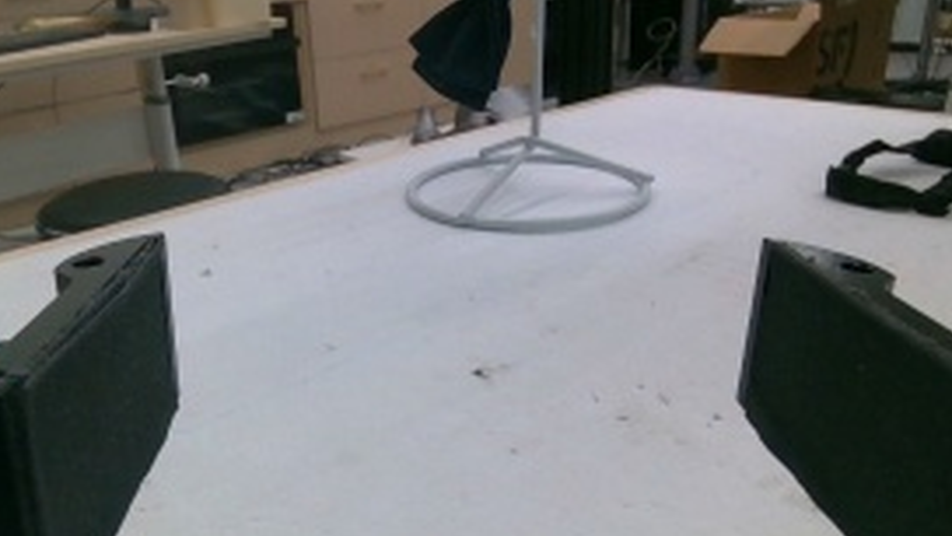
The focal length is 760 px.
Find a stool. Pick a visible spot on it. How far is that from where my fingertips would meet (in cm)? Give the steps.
Where the fingertips would meet: pixel (454, 287), depth ≈ 11.2 cm
Stool: pixel (124, 197), depth ≈ 123.0 cm
Forward = object depth − fingertip depth = 123.0 − 11.2 = 111.8 cm
Right of the fingertips ≈ -42.9 cm
Down from the fingertips ≈ -7.8 cm
Distance = √(forward² + right² + down²) = √(111.8² + (-42.9)² + (-7.8)²) = 120.0 cm
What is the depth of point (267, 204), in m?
0.434
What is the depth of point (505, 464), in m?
0.206
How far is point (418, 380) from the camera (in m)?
0.250
